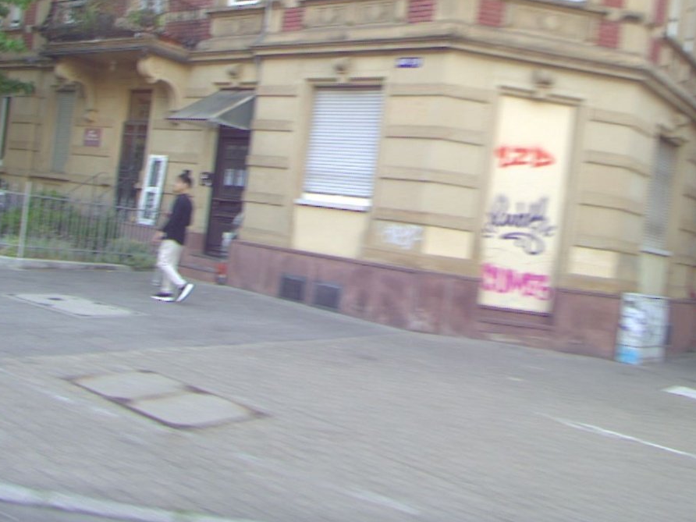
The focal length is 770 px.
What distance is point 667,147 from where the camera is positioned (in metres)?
13.8

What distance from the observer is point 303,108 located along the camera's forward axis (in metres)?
13.4

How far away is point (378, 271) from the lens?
1187 cm

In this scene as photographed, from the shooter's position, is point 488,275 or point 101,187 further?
point 101,187

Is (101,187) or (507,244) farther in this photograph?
(101,187)

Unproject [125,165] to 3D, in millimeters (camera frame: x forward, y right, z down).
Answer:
(17095, -4815, -2017)

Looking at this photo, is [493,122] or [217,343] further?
[493,122]

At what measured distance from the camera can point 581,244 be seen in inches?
462

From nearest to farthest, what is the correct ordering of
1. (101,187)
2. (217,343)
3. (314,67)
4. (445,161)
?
(217,343) → (445,161) → (314,67) → (101,187)

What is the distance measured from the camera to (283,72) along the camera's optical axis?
1369 centimetres

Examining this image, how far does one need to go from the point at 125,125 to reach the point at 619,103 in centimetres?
1063

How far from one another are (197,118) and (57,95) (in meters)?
6.95

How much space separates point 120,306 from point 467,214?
203 inches

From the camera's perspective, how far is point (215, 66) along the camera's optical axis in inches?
593

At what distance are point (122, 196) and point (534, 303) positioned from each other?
380 inches

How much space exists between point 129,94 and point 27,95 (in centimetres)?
349

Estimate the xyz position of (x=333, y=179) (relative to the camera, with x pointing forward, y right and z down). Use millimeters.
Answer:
(13096, -230, -1327)

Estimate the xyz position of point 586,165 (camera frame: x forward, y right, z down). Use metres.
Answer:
(11.71, 3.71, -1.42)

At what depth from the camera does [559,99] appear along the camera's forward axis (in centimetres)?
1166

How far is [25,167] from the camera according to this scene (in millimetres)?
19255

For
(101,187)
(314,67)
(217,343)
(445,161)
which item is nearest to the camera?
(217,343)

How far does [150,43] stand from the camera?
14688 mm

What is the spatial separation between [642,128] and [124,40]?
9.77m
